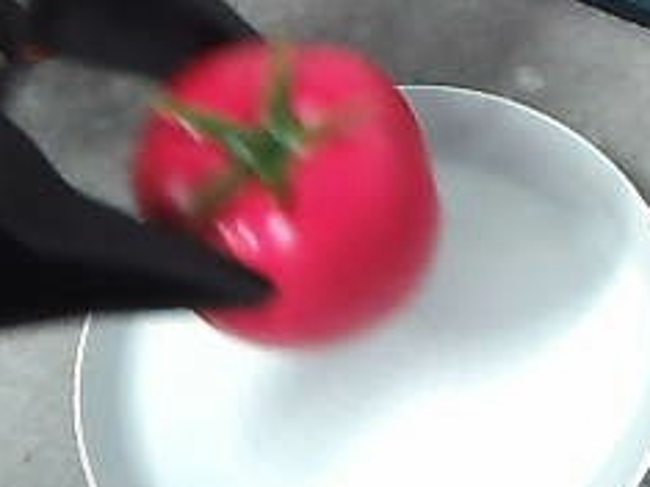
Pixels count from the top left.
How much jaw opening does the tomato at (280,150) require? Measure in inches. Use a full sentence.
Measured across, the tomato at (280,150) comes to 2.2 in.
